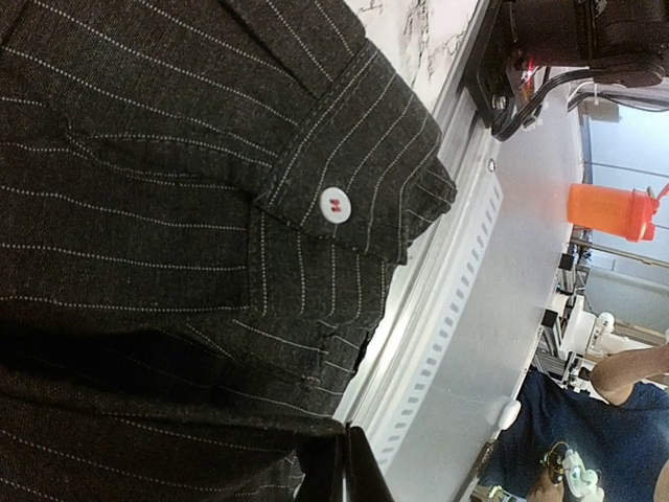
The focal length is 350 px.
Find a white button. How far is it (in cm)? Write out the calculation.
Pixel: (336, 204)
Opposite edges: (335, 187), (335, 223)
Span in pixels = 223 - 187 = 36 px
Actual span ≈ 1.1 cm
Depth = focal length · actual span / span in pixels = 350 · 1.1 / 36 = 10.7 cm
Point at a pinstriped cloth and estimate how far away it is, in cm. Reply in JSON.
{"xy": [178, 135], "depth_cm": 7.6}
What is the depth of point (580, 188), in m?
0.517
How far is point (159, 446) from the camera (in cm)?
7.3
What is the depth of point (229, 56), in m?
0.077
